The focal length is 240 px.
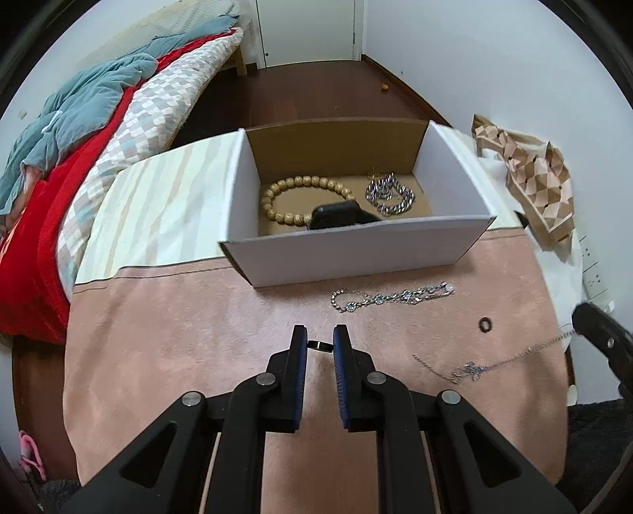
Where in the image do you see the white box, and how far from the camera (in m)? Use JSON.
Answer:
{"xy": [356, 253], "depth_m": 0.154}

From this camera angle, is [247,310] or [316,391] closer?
[316,391]

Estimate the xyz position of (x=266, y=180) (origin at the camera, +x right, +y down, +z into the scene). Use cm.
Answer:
(-5.2, -8.9, 23.0)

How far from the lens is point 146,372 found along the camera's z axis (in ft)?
0.51

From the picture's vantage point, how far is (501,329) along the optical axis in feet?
0.54

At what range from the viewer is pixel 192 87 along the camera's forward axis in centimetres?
46.2

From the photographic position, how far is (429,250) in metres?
0.16

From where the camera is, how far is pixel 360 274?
18.8cm

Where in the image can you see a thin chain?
(472,371)

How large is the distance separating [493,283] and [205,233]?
277mm

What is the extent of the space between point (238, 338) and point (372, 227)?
0.406 ft

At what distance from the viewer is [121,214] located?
0.766 ft

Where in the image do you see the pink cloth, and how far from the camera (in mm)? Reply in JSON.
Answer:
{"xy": [197, 336], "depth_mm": 170}

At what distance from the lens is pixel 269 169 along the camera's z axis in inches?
8.58

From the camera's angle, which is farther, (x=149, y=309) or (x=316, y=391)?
(x=149, y=309)

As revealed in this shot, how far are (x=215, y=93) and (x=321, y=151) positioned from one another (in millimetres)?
1778

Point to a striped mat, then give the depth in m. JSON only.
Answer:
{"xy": [158, 209], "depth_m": 0.231}

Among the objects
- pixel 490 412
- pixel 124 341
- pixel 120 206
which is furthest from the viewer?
pixel 120 206

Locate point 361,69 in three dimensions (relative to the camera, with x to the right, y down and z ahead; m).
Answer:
(0.345, -1.607, 1.445)

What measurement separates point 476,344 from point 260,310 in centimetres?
17.6

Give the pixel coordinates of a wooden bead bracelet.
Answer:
(304, 197)

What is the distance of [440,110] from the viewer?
0.95 metres

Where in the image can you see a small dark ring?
[318, 346]
